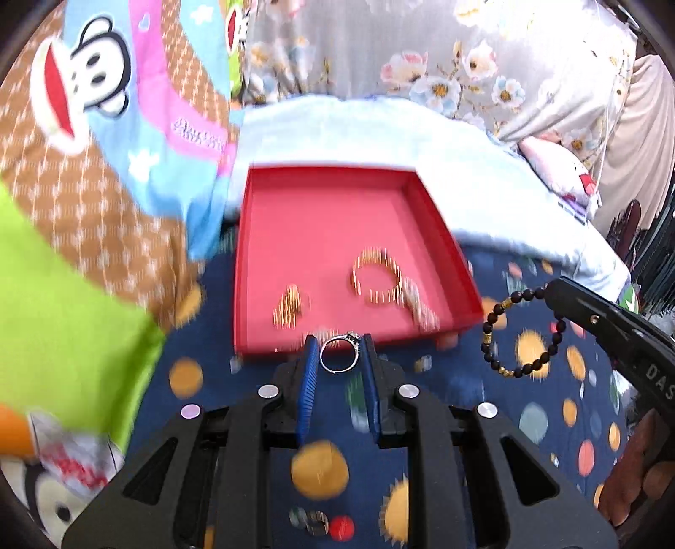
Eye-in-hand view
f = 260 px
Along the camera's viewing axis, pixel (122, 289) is 19.1 cm out.
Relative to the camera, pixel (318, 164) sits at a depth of 32.8 cm.
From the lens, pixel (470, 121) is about 90.7 cm away.
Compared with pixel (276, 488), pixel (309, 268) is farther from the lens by 14.5 cm.
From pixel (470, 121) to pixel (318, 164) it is 100.6 cm.
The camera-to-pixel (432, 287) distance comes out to 30.2 cm.
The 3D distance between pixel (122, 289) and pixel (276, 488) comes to 22.9 cm.
